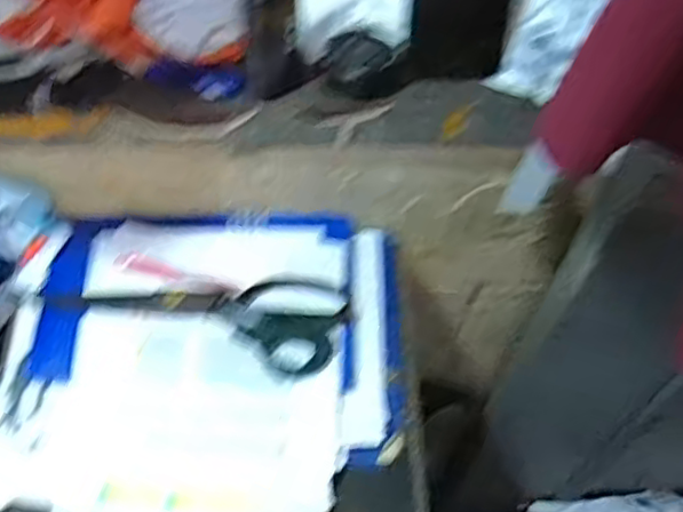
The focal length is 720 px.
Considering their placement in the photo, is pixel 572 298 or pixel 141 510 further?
pixel 572 298

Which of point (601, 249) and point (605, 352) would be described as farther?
point (605, 352)

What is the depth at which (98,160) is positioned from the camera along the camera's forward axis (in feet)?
2.045

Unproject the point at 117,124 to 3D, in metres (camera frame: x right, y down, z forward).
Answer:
(-0.188, -0.109, 0.590)

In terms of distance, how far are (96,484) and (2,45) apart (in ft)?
1.201

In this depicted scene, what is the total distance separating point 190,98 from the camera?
0.586 m

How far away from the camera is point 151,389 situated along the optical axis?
0.601m

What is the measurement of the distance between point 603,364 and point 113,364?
1.626 feet

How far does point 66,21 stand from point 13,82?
0.071 metres

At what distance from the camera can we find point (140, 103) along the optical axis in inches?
23.19

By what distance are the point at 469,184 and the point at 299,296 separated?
0.181 metres

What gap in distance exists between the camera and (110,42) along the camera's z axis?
0.573 m

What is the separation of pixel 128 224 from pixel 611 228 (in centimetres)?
40.9

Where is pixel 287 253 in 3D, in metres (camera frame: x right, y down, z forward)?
(-0.052, -0.001, 0.665)

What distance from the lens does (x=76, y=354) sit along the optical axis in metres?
0.612

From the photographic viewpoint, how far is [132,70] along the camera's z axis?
587 mm

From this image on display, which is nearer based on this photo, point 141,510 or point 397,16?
point 141,510

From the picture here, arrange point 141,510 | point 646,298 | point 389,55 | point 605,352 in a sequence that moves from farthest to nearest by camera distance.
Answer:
point 605,352
point 646,298
point 389,55
point 141,510

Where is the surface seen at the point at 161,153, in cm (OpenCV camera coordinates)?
(-15.8, -8.8, 62.2)

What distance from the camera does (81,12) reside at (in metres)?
0.555

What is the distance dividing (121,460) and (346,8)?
0.404 meters

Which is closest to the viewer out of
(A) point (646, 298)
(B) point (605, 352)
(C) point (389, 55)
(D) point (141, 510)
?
(D) point (141, 510)

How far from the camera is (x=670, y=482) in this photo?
1117mm
